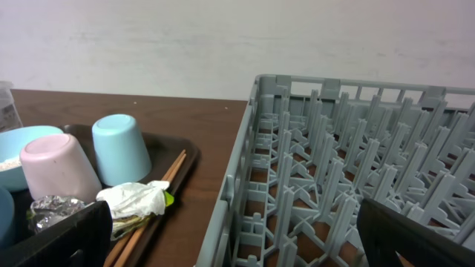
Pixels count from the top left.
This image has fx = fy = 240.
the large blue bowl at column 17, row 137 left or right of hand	Left.
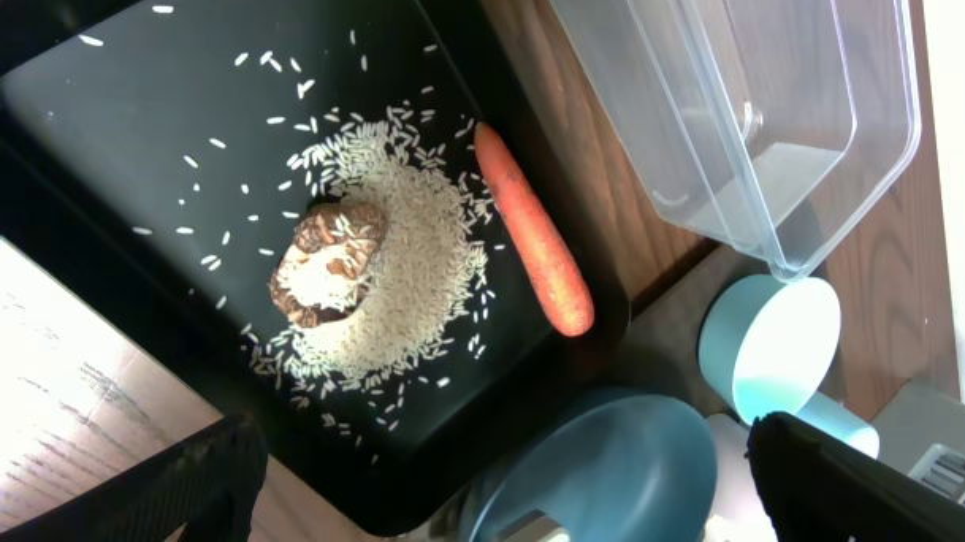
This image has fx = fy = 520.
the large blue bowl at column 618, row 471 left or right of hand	Right.
